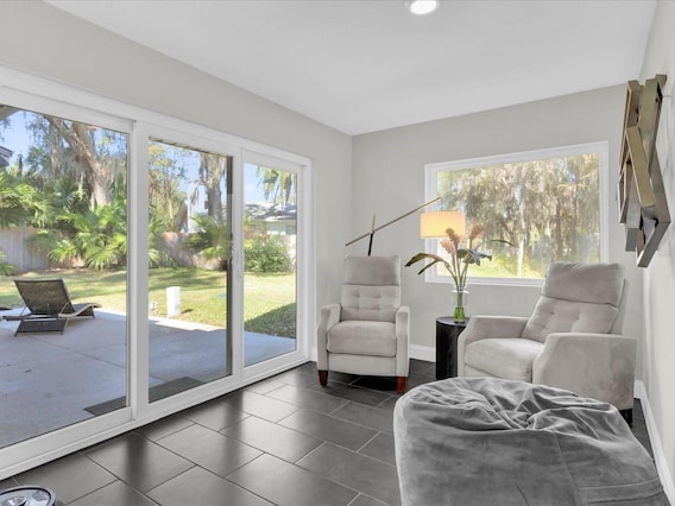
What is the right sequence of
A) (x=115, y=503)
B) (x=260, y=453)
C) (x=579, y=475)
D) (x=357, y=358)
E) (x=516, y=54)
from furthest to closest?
1. (x=357, y=358)
2. (x=516, y=54)
3. (x=260, y=453)
4. (x=115, y=503)
5. (x=579, y=475)

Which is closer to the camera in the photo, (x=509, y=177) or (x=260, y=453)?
(x=260, y=453)

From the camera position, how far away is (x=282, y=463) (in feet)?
7.20

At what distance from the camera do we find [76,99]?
7.54ft

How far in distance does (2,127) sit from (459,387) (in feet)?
8.60

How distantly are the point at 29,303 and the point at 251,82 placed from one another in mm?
2191

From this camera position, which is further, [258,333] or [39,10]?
[258,333]

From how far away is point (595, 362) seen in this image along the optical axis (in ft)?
8.28

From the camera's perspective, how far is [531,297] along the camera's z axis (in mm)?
3754

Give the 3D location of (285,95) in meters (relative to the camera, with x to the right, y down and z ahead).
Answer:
(-0.45, -1.37, 3.48)

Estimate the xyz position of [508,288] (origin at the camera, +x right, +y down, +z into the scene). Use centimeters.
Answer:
(161, 33, 388)

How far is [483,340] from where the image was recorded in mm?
3067

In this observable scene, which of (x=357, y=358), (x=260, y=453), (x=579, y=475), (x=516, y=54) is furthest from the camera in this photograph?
(x=357, y=358)

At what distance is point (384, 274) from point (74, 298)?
2575 millimetres

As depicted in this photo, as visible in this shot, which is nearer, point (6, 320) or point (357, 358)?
point (6, 320)

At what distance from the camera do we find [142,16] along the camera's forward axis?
227cm

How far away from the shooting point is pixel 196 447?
2346 millimetres

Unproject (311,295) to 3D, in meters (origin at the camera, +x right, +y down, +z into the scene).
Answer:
(-0.27, 0.44, 4.18)

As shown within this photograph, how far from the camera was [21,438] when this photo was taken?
212 centimetres

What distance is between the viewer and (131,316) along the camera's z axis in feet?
8.71

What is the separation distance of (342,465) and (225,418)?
0.98m

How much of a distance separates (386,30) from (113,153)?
190cm

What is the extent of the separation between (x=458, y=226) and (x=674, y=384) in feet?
6.39
